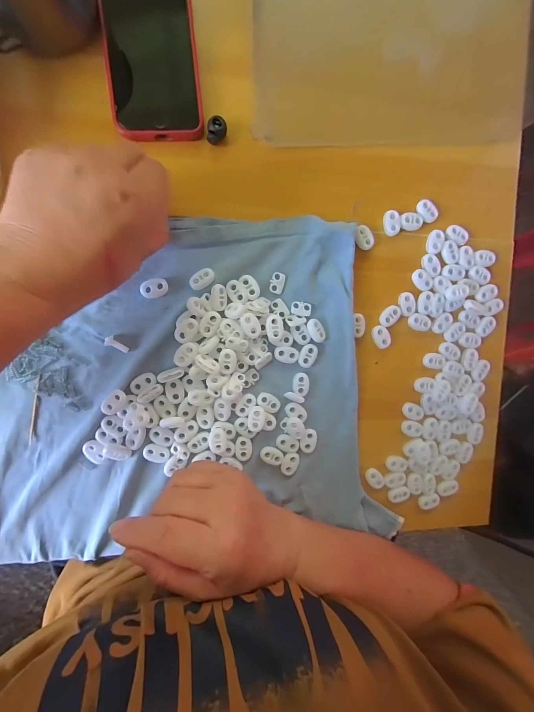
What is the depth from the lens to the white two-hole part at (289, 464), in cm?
26.2
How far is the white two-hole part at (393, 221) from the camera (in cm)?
25.9
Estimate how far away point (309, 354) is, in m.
0.255
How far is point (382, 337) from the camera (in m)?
0.263
